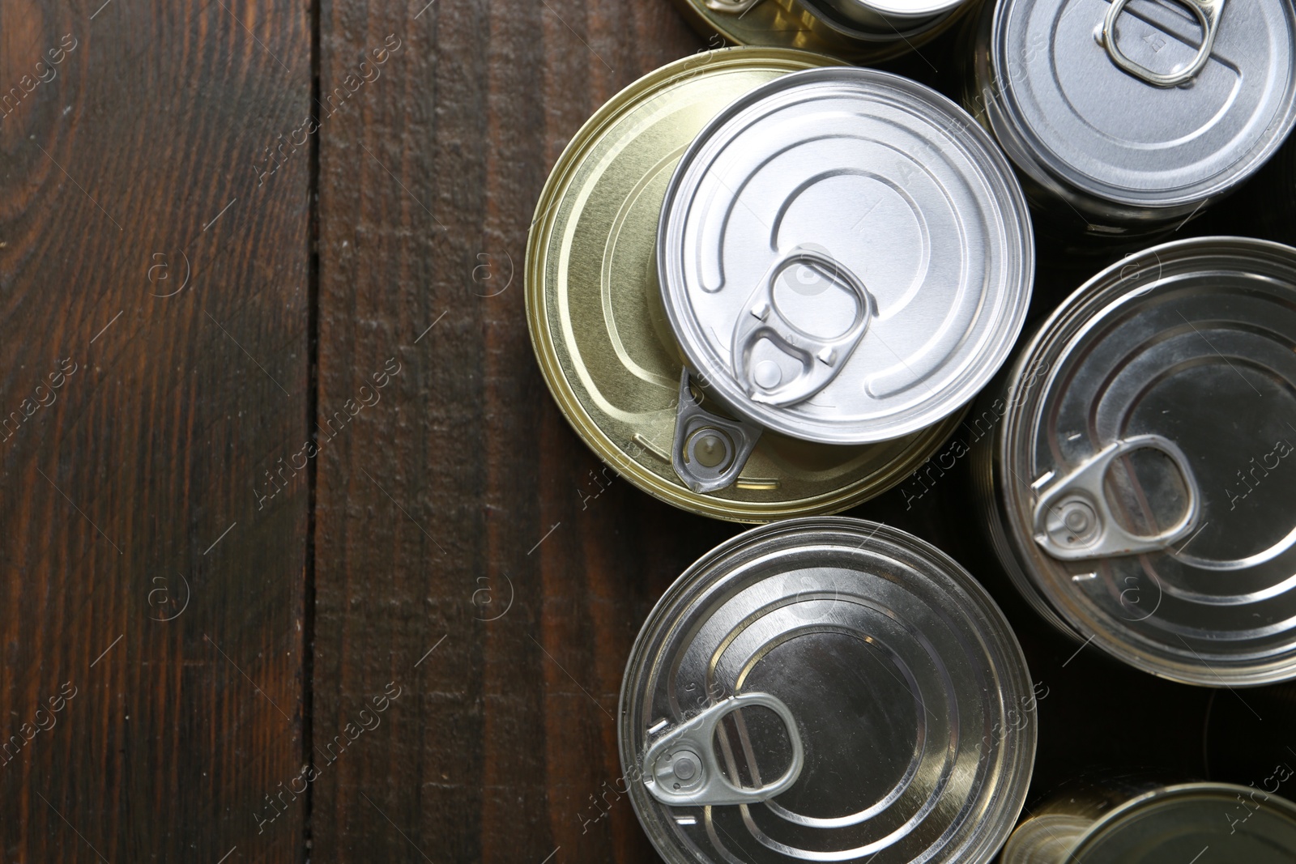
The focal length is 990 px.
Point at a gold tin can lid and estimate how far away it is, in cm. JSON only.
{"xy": [628, 312], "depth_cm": 20.9}
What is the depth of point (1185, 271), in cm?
19.3
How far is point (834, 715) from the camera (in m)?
0.20
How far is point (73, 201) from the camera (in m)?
0.22
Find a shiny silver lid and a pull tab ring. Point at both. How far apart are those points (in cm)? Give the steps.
Shiny silver lid: pixel (846, 257), depth ≈ 19.3 cm
Pull tab ring: pixel (1093, 514), depth ≈ 19.2 cm
Offset in the image plane ≈ 6.9 cm
Depth offset = 19.3 - 19.2 = 0.1 cm
Straight-line distance = √(offset in the image plane² + depth offset²) = √(6.9² + 0.1²) = 6.9 cm
